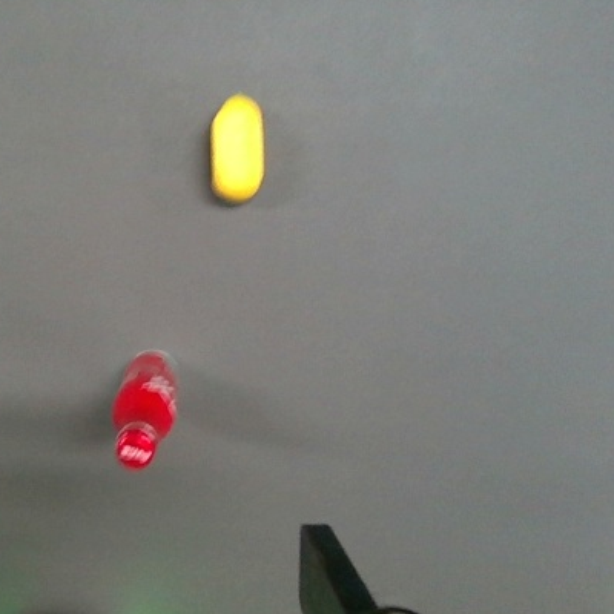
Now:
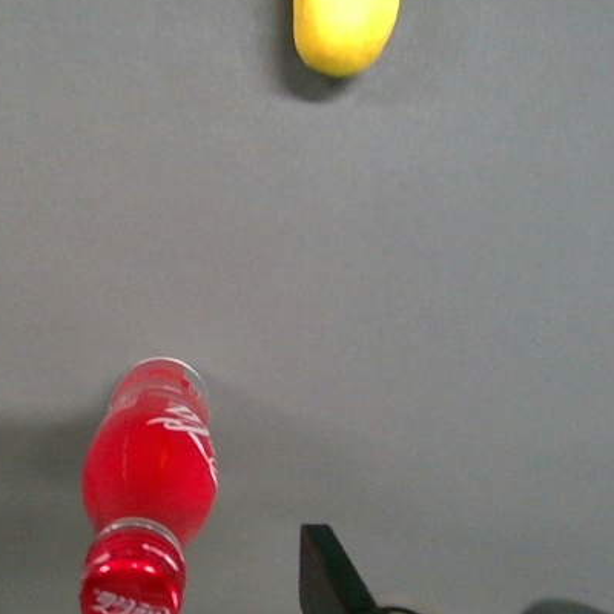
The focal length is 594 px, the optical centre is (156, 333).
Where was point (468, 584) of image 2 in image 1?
[331, 476]
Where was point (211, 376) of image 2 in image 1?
[176, 362]
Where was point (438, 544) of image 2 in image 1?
[312, 453]
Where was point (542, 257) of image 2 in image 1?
[360, 288]
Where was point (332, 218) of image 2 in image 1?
[240, 272]
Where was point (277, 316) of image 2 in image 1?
[212, 327]
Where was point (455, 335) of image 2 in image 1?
[313, 334]
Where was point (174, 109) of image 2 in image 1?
[148, 215]
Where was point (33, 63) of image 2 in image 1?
[69, 193]
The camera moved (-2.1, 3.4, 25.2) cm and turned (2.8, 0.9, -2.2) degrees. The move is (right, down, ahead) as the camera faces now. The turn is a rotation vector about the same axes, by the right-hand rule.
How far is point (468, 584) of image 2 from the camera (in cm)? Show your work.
Same point in image 1: (331, 476)
Lens distortion: small
Without the rotation = (331, 476) rotated by (-2.8, -0.9, 2.2) degrees = (317, 513)
Shift in x = 317 - 468 = -151 px
Pixels from centre = 317 - 156 = 161 px
Depth = (focal length · move right - pixels from centre · move ahead) / shift = (594 · (-2.1) - 161 · 25.2) / (-151) = (-1247.4 - 4057.2) / (-151) = -5304.6 / (-151) = 35.1 cm
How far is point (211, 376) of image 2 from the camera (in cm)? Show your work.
Same point in image 1: (176, 362)
Lens distortion: small
Without the rotation = (176, 362) rotated by (-2.8, -0.9, 2.2) degrees = (165, 392)
Shift in x = 165 - 211 = -46 px
Pixels from centre = 165 - 156 = 9 px
Depth = (focal length · move right - pixels from centre · move ahead) / shift = (594 · (-2.1) - 9 · 25.2) / (-46) = (-1247.4 - 226.8) / (-46) = -1474.2 / (-46) = 32.0 cm
